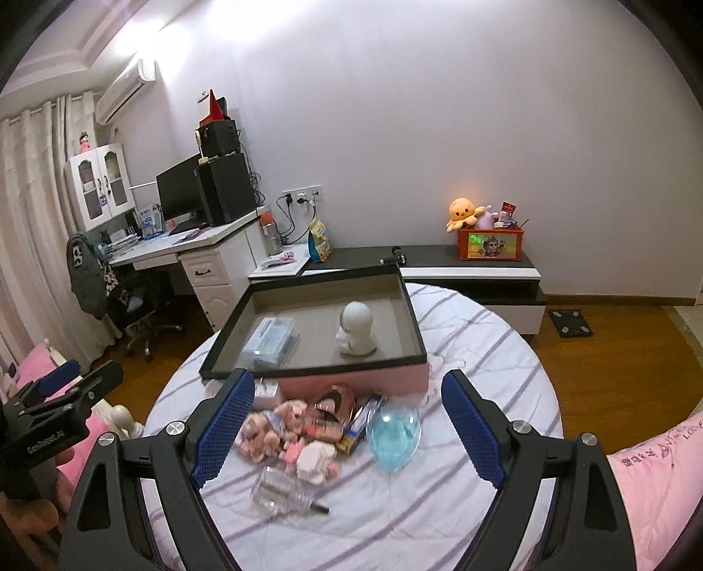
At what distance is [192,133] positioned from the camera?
137.4 cm

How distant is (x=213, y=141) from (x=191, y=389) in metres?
1.313

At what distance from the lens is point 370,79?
3.360ft

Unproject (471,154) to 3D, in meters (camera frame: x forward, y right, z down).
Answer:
(1.117, 0.633, -0.740)

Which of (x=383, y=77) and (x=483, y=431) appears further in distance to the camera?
(x=383, y=77)

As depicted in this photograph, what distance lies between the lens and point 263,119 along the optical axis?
1252mm

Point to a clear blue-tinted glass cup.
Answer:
(392, 433)

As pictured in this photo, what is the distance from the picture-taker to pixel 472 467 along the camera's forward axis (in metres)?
0.199

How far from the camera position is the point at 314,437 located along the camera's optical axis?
0.247 meters

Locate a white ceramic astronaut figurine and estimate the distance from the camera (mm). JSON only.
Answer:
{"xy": [357, 330], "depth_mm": 339}

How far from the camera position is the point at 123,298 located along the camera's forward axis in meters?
1.389

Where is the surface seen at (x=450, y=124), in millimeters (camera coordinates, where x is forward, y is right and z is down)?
(1062, 515, -878)

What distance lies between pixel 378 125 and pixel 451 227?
63.4cm

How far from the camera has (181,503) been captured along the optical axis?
1.61 inches

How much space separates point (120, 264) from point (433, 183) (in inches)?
82.78

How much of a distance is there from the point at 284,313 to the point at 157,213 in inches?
81.45

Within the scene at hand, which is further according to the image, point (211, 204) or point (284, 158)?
point (284, 158)

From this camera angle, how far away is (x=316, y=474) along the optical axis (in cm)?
21.3

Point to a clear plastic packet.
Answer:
[270,341]

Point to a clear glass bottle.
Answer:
(286, 490)

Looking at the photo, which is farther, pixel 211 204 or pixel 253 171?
pixel 253 171
